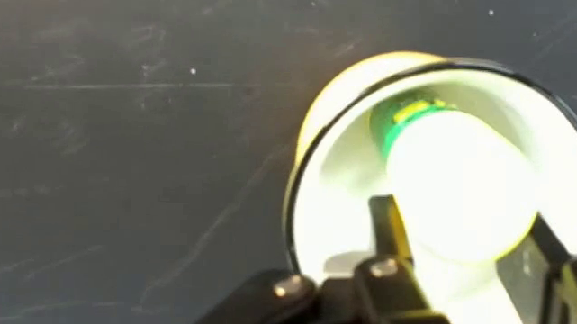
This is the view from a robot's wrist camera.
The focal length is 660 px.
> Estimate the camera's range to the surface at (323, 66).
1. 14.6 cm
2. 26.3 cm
2
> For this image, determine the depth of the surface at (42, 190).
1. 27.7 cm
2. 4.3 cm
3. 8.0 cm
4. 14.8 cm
1
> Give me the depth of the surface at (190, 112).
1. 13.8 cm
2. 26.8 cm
2
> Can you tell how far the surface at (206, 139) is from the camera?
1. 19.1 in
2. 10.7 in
2
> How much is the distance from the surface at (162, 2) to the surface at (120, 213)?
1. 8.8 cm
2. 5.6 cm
1
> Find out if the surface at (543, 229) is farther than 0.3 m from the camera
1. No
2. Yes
1
